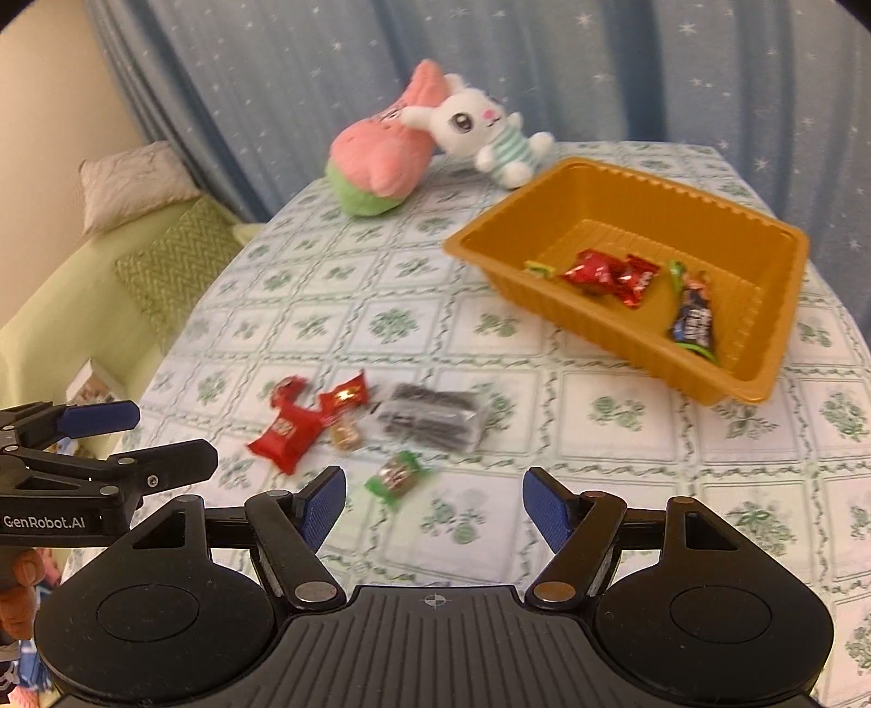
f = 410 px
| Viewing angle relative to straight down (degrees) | 45 |
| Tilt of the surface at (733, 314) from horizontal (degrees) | 2 |
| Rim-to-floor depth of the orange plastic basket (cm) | 6 |
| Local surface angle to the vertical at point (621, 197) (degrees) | 12 |
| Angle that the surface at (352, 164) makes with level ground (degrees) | 51 |
